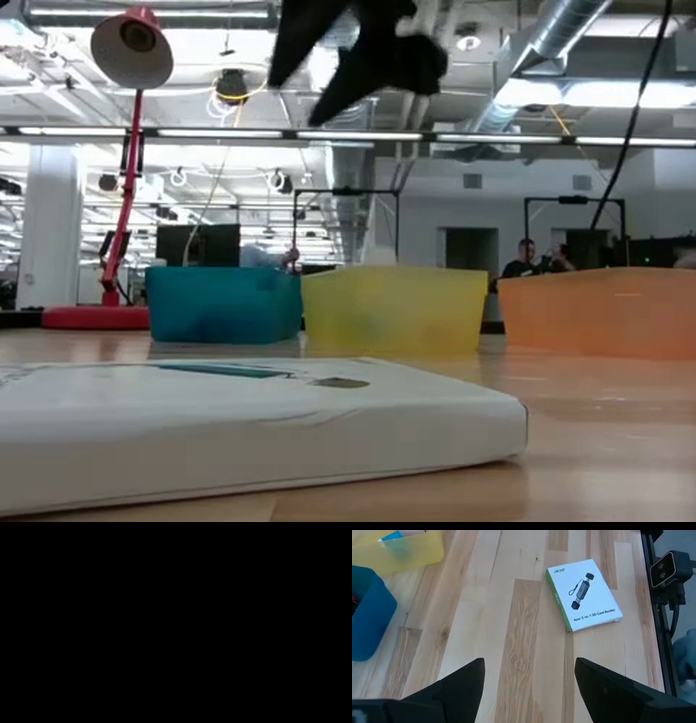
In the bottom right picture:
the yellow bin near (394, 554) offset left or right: 20.8 cm left
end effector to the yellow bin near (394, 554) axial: 22.9 cm
